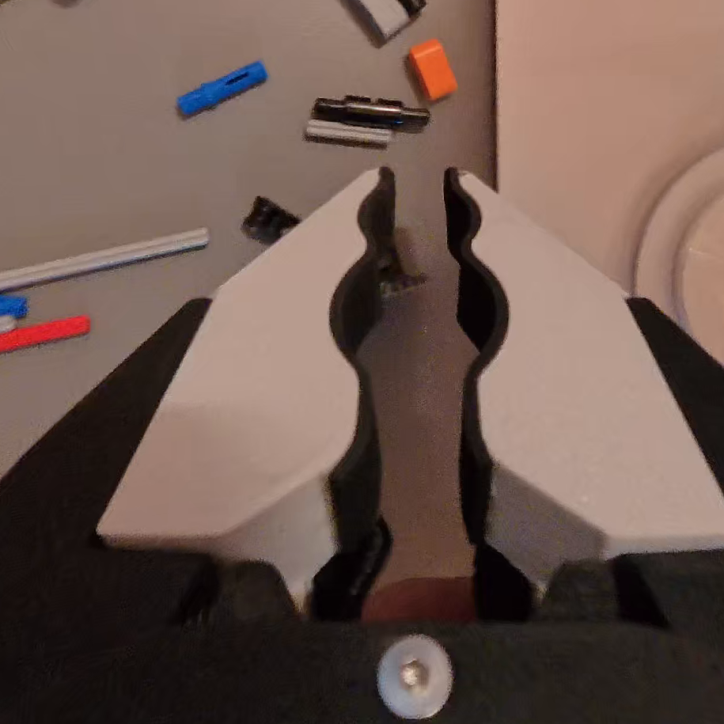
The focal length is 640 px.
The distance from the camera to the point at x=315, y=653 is 5.7 centimeters.
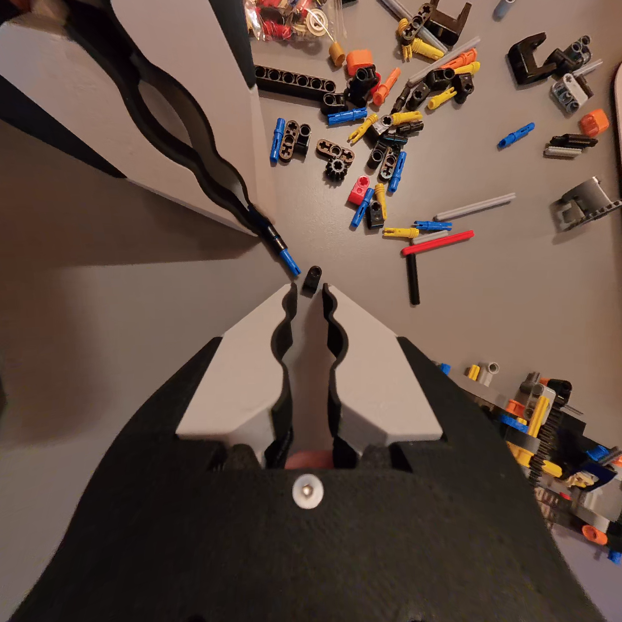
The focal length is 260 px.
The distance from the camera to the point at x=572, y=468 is 16.0 centimeters.
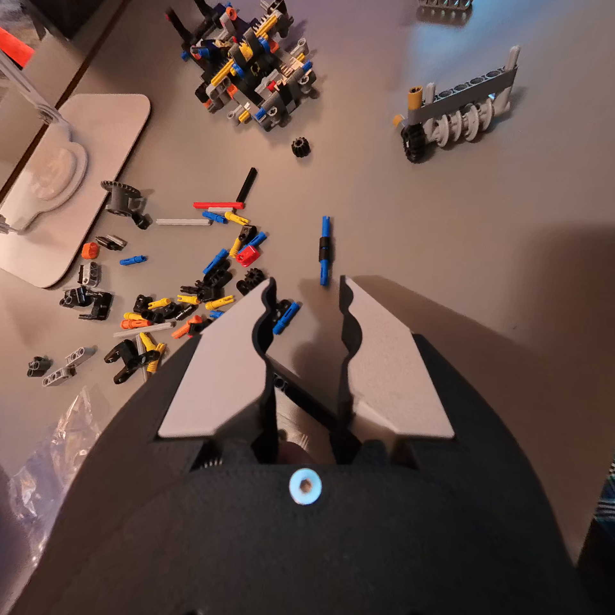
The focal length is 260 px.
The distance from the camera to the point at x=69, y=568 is 4.3 centimeters.
